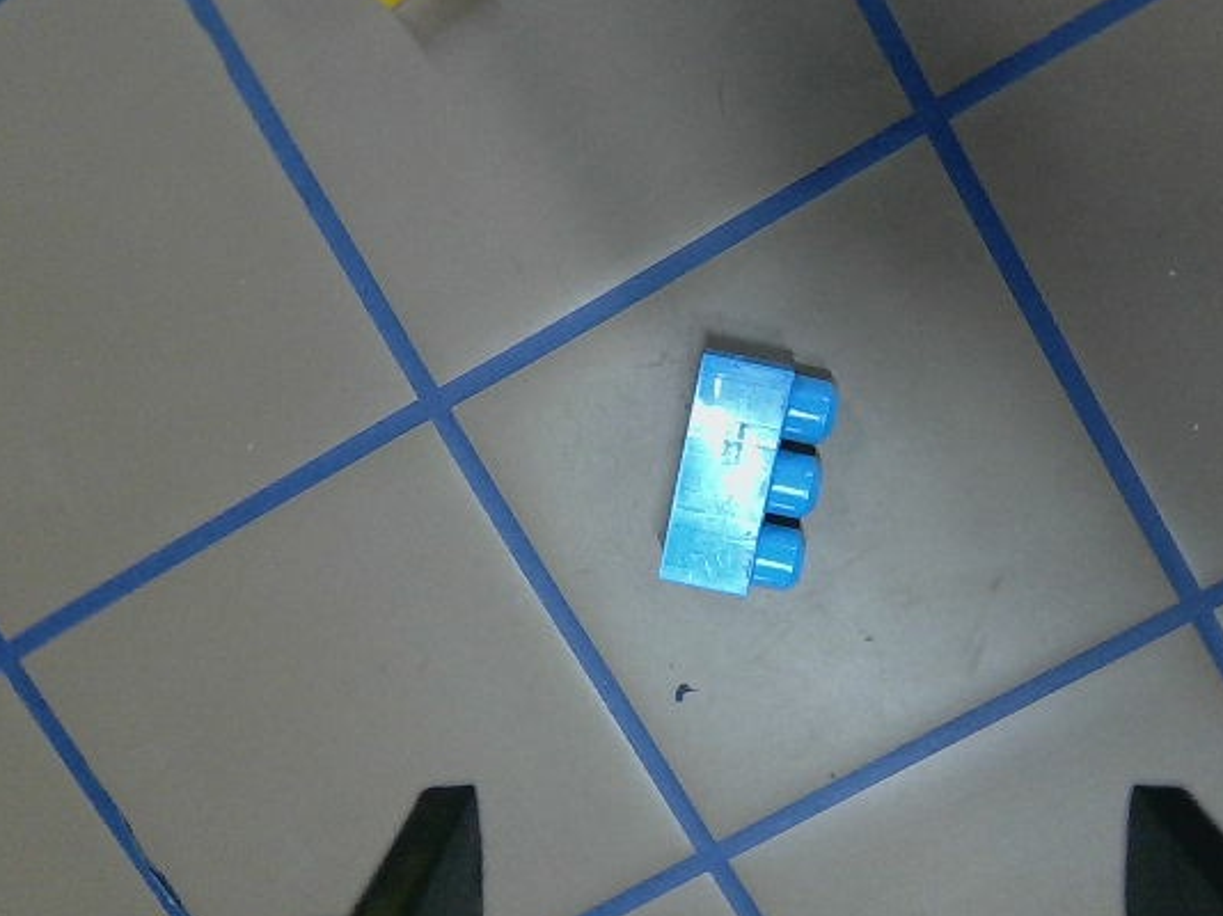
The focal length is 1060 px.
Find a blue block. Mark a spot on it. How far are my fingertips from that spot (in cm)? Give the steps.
Where the fingertips would meet: pixel (809, 806), depth ≈ 16.0 cm
Blue block: pixel (750, 408), depth ≈ 42.0 cm
Ahead = object depth − fingertip depth = 42.0 − 16.0 = 26.0 cm
Right of the fingertips ≈ -0.4 cm
Down from the fingertips ≈ -6.4 cm
Straight-line distance = √(ahead² + right² + down²) = √(26.0² + (-0.4)² + (-6.4)²) = 26.8 cm
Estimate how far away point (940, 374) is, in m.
0.446
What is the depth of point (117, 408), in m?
0.463
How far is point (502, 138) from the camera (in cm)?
44.0
